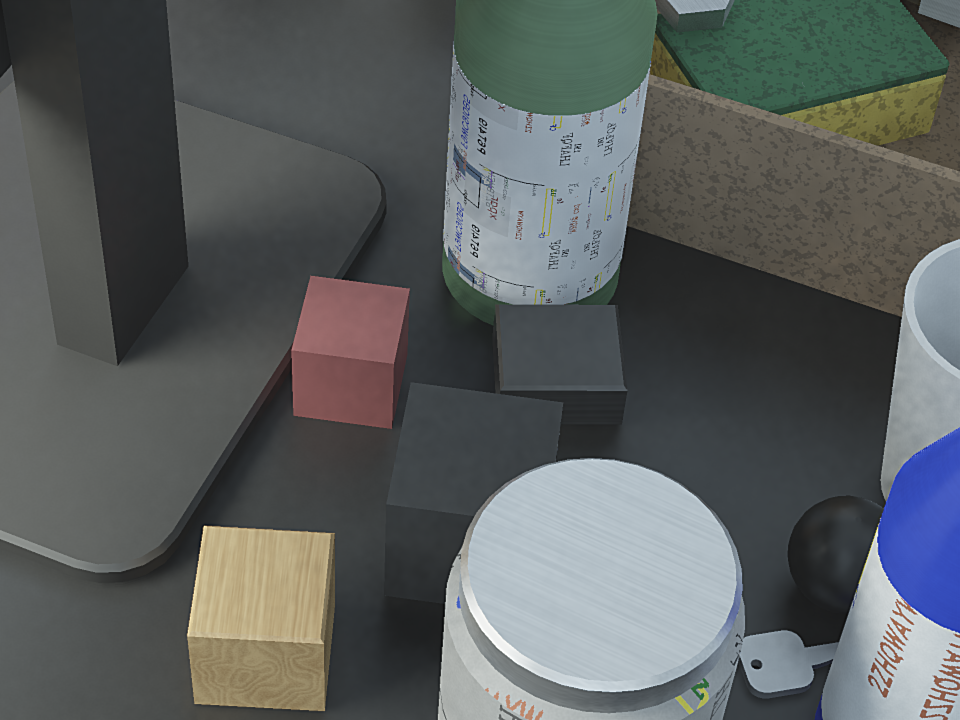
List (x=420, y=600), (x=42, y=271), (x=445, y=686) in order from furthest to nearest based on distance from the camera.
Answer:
1. (x=42, y=271)
2. (x=420, y=600)
3. (x=445, y=686)

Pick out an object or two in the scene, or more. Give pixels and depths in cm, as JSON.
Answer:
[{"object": "block", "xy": [262, 618], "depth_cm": 63.4}]

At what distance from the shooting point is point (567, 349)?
29.14 inches

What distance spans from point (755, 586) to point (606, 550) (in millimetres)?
143

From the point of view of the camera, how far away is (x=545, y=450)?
67.1 centimetres

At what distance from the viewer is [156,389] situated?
2.407 feet

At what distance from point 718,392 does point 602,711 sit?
0.746 ft

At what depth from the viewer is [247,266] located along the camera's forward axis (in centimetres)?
77.5

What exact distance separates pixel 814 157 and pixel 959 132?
0.436 ft

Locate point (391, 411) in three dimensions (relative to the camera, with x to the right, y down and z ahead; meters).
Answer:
(-0.032, 0.019, 0.733)

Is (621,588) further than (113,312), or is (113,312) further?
(113,312)

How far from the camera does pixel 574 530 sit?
1.900ft

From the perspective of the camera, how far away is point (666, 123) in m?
0.767

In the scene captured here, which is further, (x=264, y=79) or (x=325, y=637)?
(x=264, y=79)

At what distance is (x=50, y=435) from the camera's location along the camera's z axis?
0.718 meters

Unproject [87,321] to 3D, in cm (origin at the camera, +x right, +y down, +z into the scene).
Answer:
(-14.0, -1.4, 72.7)

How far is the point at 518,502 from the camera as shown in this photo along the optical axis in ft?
1.918

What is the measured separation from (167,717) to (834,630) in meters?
0.225
